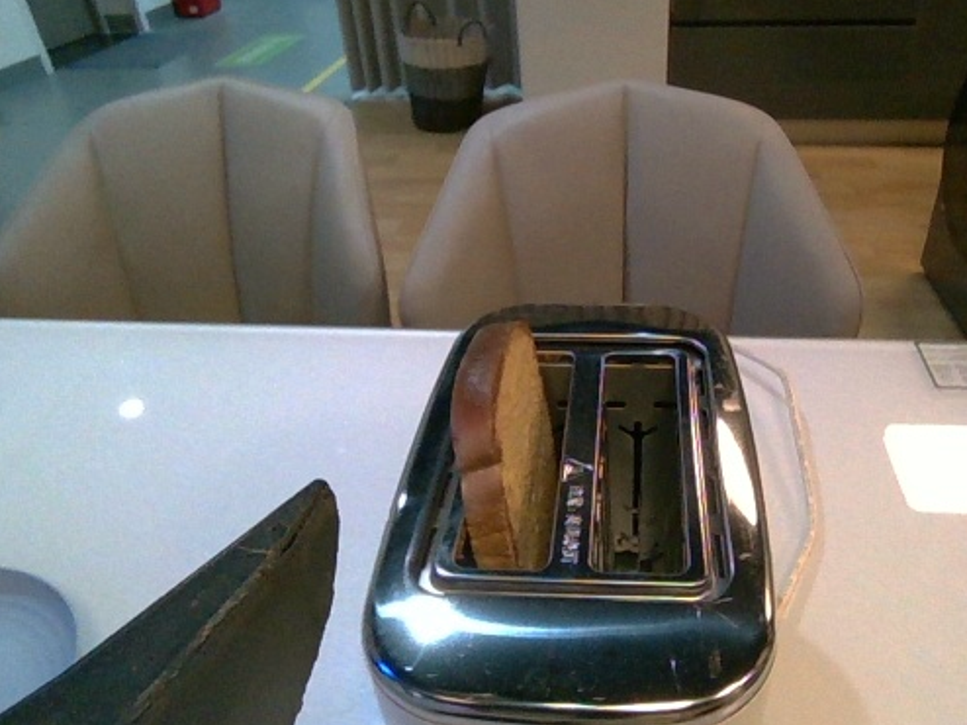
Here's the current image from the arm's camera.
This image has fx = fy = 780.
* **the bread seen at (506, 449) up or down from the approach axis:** down
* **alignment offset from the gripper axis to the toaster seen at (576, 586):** 0.6 in to the left, 5.9 in down
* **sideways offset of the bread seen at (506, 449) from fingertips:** 1.7 in to the left
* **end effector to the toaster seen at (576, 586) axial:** 4.9 in
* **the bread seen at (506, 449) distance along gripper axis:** 6.9 in
